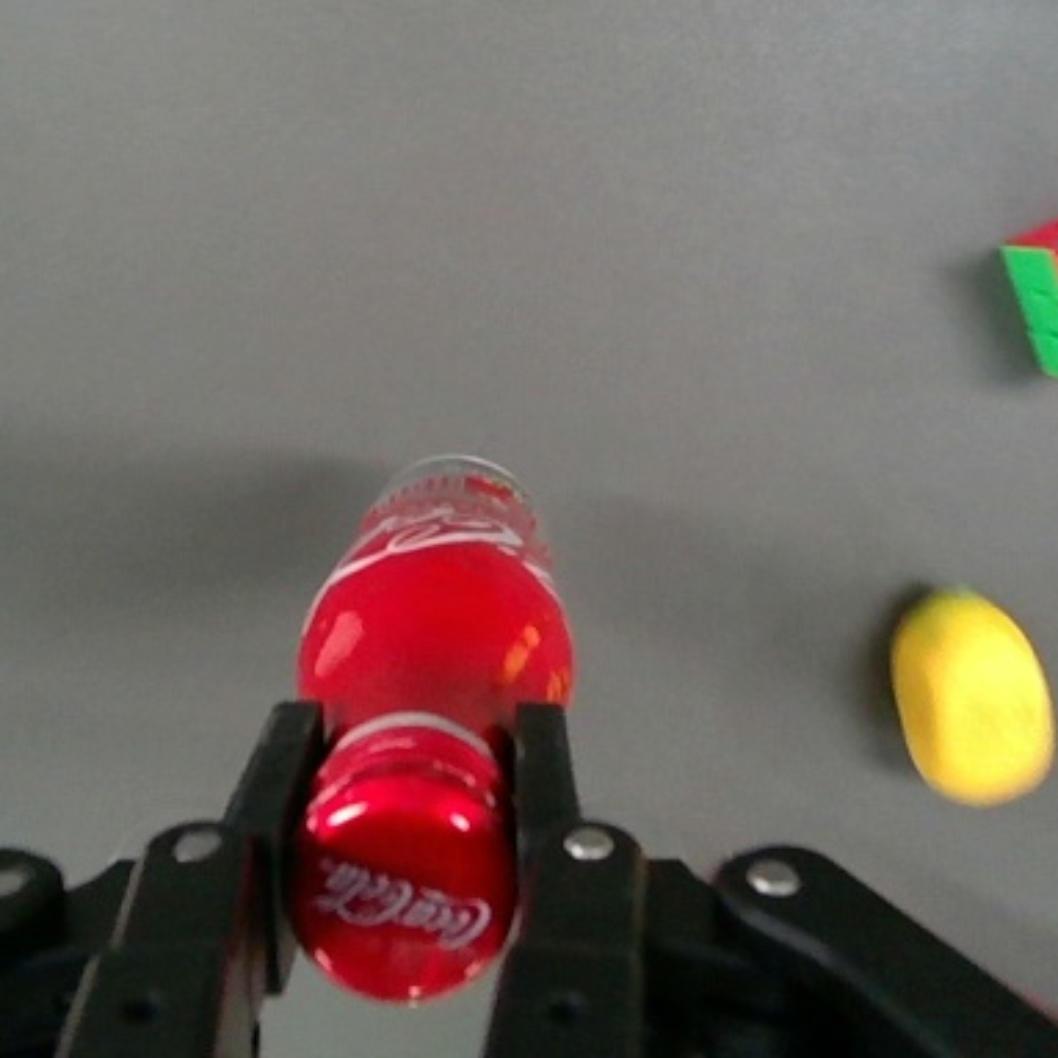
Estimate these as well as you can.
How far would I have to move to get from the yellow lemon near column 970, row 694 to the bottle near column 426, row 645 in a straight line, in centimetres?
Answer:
Around 29.7 cm.
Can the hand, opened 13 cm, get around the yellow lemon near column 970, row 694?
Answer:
Yes.
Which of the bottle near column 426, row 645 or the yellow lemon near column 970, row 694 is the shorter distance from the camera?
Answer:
I'd say the bottle.
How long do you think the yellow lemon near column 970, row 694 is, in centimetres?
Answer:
around 7.9 cm
